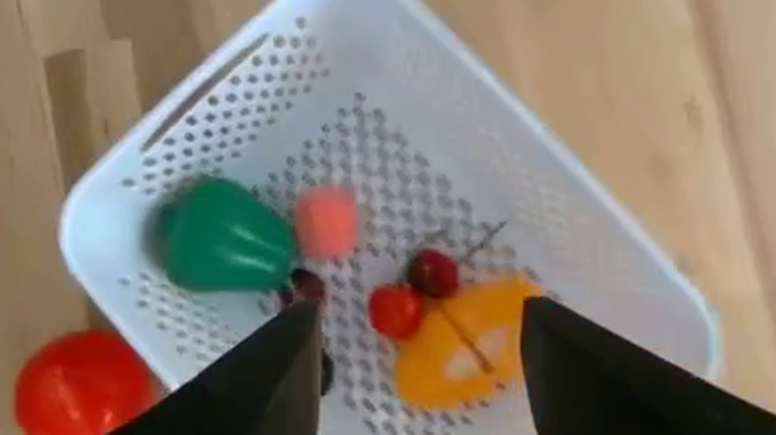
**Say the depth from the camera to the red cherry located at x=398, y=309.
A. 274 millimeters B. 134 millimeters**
A

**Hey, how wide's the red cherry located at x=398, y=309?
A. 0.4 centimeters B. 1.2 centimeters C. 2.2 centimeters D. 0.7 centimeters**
C

